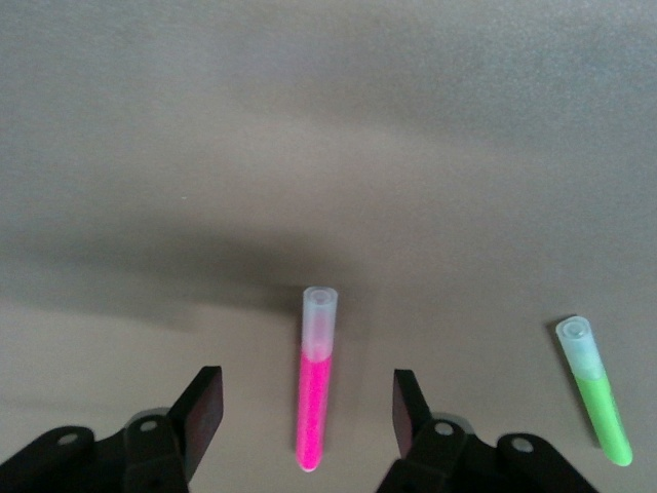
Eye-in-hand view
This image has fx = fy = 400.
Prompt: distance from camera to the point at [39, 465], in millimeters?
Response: About 94 millimeters

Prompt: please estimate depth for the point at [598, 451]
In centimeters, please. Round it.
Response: About 25 centimeters

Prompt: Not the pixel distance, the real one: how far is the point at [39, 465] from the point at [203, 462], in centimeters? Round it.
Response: About 18 centimeters

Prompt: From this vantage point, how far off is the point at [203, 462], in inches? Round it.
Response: About 10 inches

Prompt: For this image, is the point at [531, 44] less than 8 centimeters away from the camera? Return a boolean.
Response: False

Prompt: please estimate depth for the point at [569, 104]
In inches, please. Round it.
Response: About 6 inches

